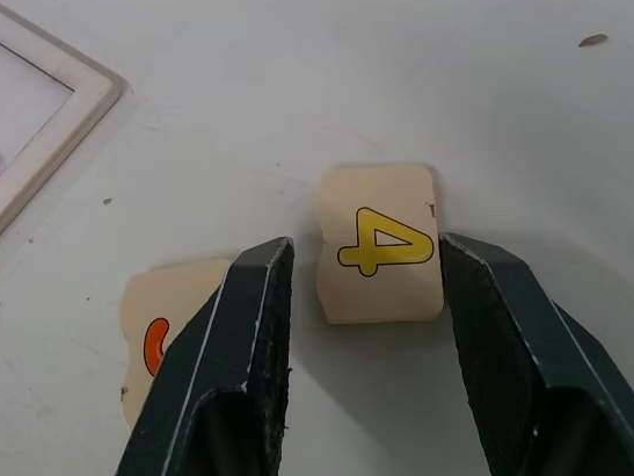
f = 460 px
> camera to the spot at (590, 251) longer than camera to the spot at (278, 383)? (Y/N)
Y
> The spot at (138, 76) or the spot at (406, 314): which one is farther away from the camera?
spot at (138, 76)
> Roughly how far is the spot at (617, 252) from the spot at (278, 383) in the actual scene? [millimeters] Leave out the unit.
82
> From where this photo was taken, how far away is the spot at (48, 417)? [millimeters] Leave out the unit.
106
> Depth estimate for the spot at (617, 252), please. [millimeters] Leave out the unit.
103
